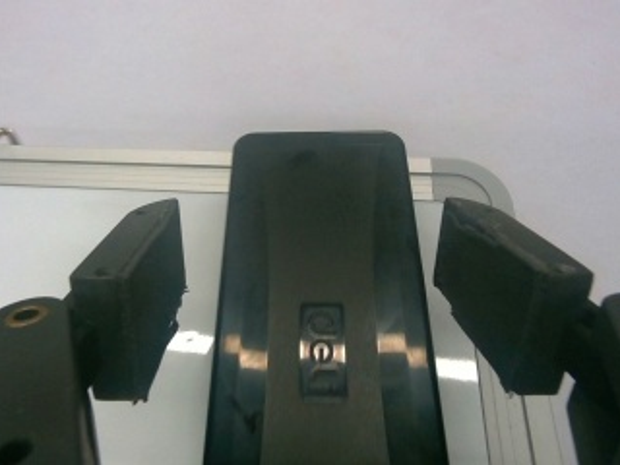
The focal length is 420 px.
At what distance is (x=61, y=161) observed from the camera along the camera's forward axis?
151 millimetres

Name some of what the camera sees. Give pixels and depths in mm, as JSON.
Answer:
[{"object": "black eraser", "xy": [316, 291], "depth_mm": 103}]

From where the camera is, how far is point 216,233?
0.14 m

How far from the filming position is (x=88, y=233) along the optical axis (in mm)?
140

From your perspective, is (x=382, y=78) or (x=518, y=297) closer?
(x=518, y=297)

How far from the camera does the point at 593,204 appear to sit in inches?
6.23

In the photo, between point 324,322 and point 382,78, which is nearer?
point 324,322

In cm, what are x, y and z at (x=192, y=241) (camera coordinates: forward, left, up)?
(13.9, 4.0, -0.3)

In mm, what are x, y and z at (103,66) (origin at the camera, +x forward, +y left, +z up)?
(191, 97, 78)

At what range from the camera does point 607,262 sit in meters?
0.15

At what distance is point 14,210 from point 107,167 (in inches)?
1.41

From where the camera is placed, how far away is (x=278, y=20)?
0.681 feet

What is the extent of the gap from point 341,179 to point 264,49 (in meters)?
0.11

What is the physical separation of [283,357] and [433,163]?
0.09 metres

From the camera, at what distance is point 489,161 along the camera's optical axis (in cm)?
16.7

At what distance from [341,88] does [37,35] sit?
6.14 inches

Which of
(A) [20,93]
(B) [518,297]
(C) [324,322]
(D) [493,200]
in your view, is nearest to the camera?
(B) [518,297]

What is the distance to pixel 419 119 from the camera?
0.18 metres
